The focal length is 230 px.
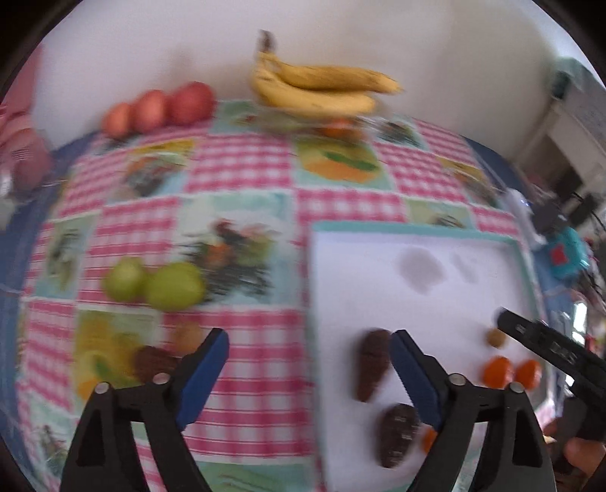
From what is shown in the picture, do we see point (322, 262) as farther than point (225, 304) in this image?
Yes

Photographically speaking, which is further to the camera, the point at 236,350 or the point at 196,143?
the point at 196,143

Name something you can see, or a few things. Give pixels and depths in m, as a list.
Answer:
- bananas (322,89): 0.244 m
- checked tablecloth (242,174): 0.231 m

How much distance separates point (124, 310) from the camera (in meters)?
0.16

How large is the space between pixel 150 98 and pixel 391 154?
0.38m

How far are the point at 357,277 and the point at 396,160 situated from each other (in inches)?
7.54

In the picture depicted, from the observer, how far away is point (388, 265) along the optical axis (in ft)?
0.68

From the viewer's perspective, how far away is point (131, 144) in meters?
0.25

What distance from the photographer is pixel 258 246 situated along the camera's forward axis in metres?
0.20

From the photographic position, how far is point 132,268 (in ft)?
0.48

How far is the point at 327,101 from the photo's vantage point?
22.6 centimetres

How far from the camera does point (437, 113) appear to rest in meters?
0.35

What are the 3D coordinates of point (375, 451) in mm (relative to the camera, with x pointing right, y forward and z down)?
(55, 136, 147)

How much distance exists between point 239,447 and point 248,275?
14.2cm

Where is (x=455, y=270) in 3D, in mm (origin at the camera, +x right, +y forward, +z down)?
(161, 215, 4)

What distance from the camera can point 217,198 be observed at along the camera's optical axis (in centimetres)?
21.7

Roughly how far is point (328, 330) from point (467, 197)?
274mm

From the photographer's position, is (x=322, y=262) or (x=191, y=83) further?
(x=191, y=83)
